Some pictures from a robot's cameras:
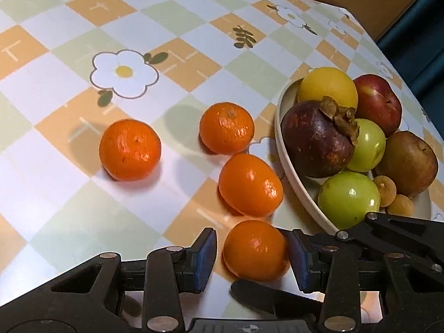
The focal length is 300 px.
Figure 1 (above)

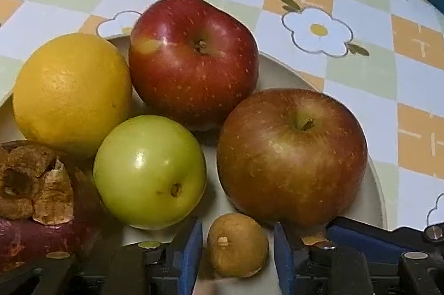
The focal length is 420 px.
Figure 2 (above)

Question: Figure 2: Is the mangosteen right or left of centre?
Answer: left

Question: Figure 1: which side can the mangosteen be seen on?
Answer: right

